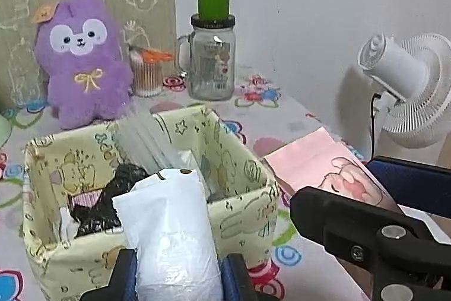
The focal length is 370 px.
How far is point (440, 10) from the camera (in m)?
0.83
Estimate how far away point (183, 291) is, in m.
0.10
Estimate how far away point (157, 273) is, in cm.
10.7
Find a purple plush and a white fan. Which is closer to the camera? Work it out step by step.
Purple plush: at (78, 44), depth ≈ 52.3 cm
White fan: at (425, 76), depth ≈ 66.1 cm
Depths: 52.3 < 66.1
Closer: purple plush
